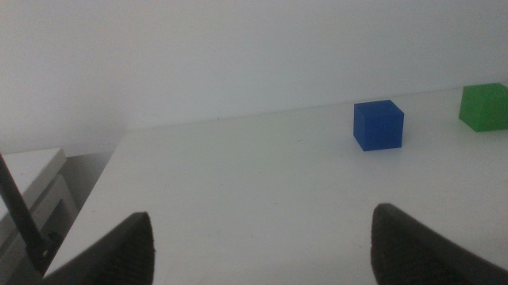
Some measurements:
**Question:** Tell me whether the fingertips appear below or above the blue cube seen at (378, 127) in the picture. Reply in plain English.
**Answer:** The fingertips appear below the blue cube seen at (378, 127) in the picture.

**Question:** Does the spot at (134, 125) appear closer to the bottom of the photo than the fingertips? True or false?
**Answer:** False.

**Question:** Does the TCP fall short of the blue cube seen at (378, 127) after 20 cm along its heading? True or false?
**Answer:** True

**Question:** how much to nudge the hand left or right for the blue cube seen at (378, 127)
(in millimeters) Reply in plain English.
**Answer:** Centering the tool tip on the blue cube seen at (378, 127) calls for a sideways translation of 161 mm to the right.

